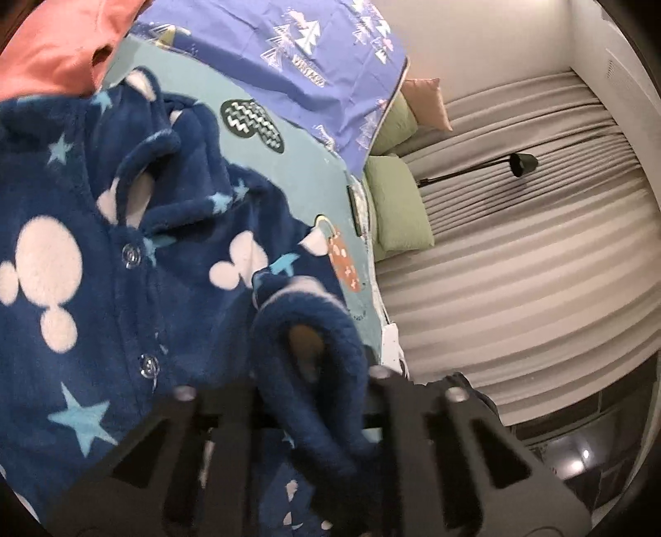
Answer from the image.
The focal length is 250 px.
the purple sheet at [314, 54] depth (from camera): 63.4 centimetres
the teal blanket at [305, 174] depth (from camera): 45.6 centimetres
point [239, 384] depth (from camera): 7.9 centimetres
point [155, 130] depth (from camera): 16.4 centimetres
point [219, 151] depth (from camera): 21.7 centimetres
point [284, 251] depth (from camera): 30.4 centimetres
